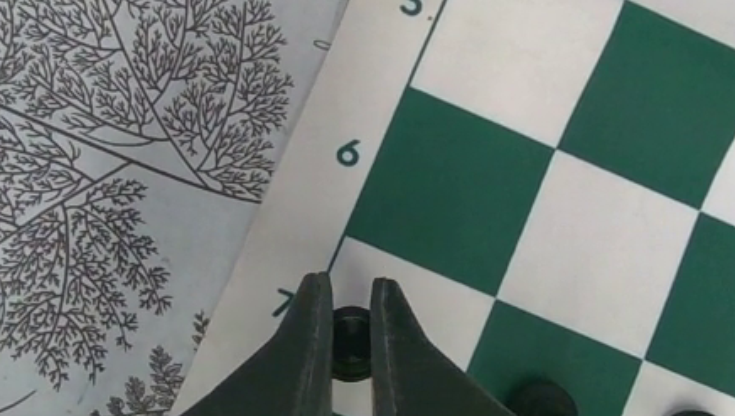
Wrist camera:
What depth does the camera see the surface at (34, 248) at? [millimeters]

160

Let me know the depth of the surface at (423, 113). [millimeters]

165

Need depth of the surface at (685, 413) from the camera. [millimeters]

163

